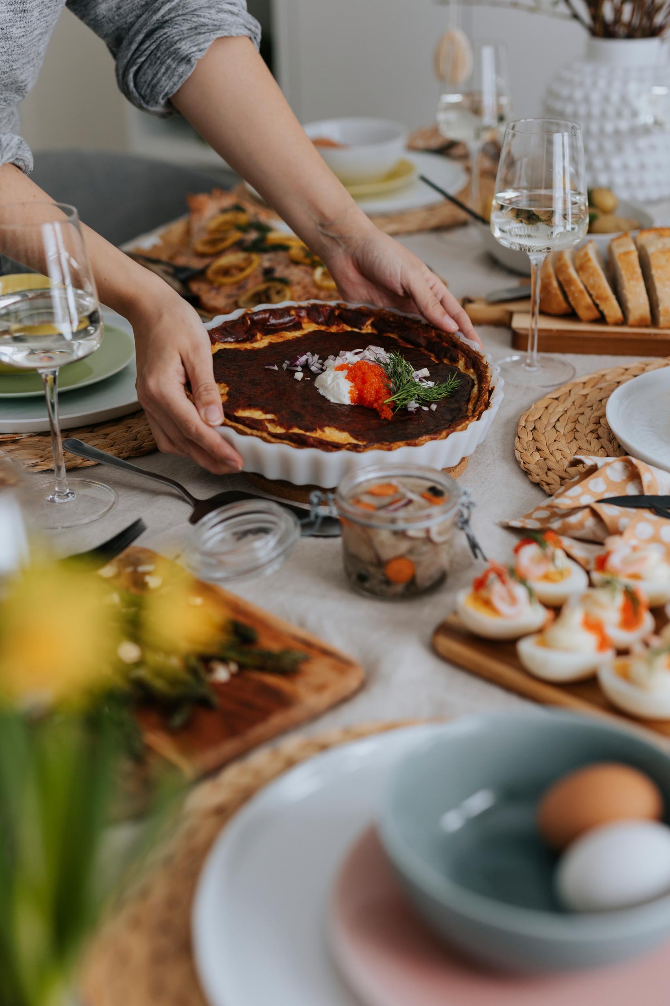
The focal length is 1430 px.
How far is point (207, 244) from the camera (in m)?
1.562
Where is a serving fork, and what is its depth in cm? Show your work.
Location: (212, 501)
Edges: (65, 449), (339, 533)
Apparent size = √((339 − 65)² + (533 − 449)²) = 287 px
Actual size ≈ 20.9 cm
Depth = focal length × actual size ÷ apparent size = 1430 × 20.9 ÷ 287 = 104.1 cm
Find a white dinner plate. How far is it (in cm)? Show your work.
Location: (417, 188)
Edges: (258, 198), (467, 174)
Apparent size = √((467 − 258)² + (198 − 174)²) = 210 px
Actual size ≈ 26.7 cm
Depth = focal length × actual size ÷ apparent size = 1430 × 26.7 ÷ 210 = 181.8 cm
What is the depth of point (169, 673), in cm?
85.5
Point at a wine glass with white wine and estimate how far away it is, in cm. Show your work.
Location: (540, 219)
Edges: (534, 384), (543, 119)
Apparent size = √((543 − 534)² + (384 − 119)²) = 265 px
Actual size ≈ 22.2 cm
Depth = focal length × actual size ÷ apparent size = 1430 × 22.2 ÷ 265 = 119.8 cm
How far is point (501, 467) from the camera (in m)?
1.133
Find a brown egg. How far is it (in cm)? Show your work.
Location: (596, 801)
Edges: (538, 818), (655, 784)
Apparent size = √((655 − 538)² + (818 − 784)²) = 122 px
Actual size ≈ 6.1 cm
Depth = focal length × actual size ÷ apparent size = 1430 × 6.1 ÷ 122 = 71.5 cm
